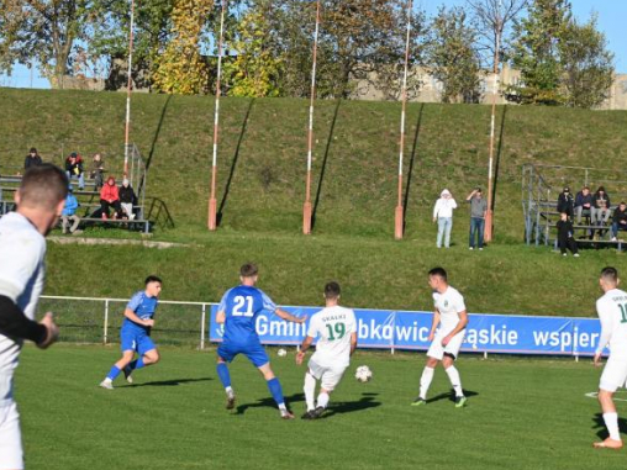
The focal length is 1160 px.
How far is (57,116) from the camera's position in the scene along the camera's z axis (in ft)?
191

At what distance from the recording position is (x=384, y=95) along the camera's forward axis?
71718 mm

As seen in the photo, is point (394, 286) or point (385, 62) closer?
point (394, 286)

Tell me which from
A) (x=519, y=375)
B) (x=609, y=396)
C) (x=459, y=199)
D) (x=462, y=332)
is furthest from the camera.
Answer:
(x=459, y=199)

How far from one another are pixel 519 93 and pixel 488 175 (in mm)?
19536

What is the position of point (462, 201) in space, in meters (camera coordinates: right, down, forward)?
(6.76, -1.51, 52.90)

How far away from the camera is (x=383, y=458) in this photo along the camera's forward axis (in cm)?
1346

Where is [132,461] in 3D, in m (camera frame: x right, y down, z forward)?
(-1.98, 2.48, 12.67)

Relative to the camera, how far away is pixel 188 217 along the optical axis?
50.1 meters

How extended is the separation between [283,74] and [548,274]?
31.2 m

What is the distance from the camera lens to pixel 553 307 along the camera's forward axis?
40040 mm

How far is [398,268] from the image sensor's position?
138 ft

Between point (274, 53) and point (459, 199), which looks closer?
point (459, 199)

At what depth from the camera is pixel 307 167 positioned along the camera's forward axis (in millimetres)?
50497

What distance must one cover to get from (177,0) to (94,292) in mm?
34574

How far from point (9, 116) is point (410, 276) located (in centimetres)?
2593

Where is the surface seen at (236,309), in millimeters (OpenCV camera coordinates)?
(-1124, 1080, 16952)

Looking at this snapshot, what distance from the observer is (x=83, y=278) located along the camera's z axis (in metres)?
39.9

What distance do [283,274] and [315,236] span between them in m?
7.10

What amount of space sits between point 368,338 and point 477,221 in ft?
38.9

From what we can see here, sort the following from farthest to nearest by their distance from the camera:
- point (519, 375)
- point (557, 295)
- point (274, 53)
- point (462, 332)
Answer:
point (274, 53) > point (557, 295) > point (519, 375) > point (462, 332)

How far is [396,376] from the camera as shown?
26.6 metres

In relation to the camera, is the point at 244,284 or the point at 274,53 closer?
the point at 244,284
